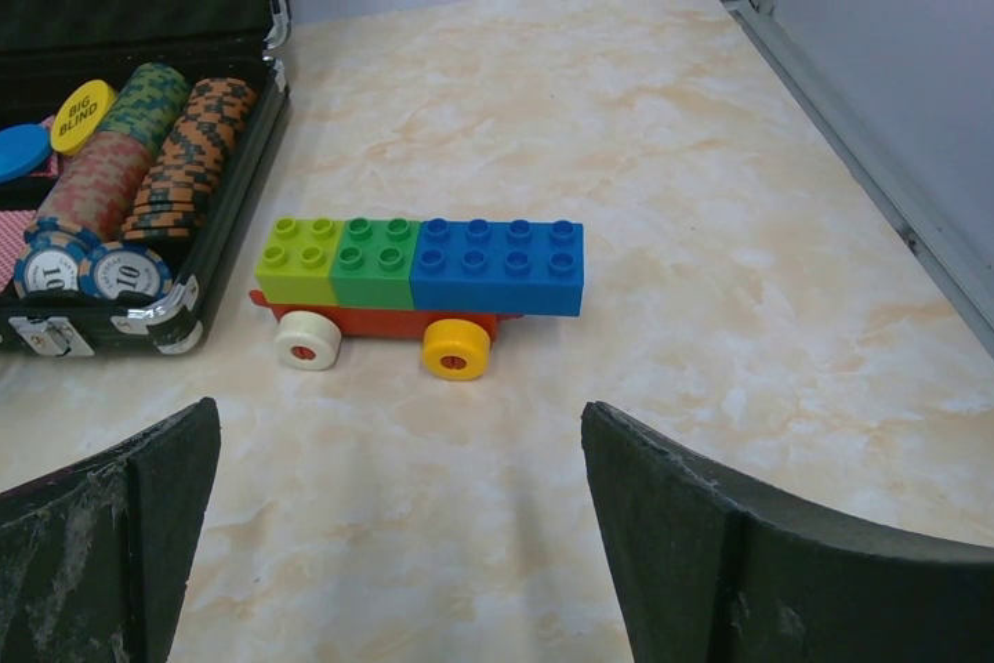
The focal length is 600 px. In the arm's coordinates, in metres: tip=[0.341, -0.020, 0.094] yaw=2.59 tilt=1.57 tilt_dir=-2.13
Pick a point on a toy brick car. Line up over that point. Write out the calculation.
Toy brick car: at (385, 279)
Where the gripper would land: (435, 543)
Gap right in the image: about -0.012 m
Gap up in the image: about 0.083 m
Image right, in the arm's axes = (cos(yaw), sin(yaw)) = (cos(2.59), sin(2.59)) = (-0.852, 0.524)
Image up, in the arm's axes = (-sin(yaw), cos(yaw)) = (-0.524, -0.852)
Move = gap right * image right + gap up * image up = -0.012 * (-0.852, 0.524) + 0.083 * (-0.524, -0.852) = (-0.033, -0.077) m
New position = tip + move = (0.341, -0.020) + (-0.033, -0.077) = (0.308, -0.097) m
Distance to move = sqrt((-0.033)^2 + (-0.077)^2) = 0.084 m
Lined up to begin with (within 0.02 m)? 0.084 >= 0.02, so no
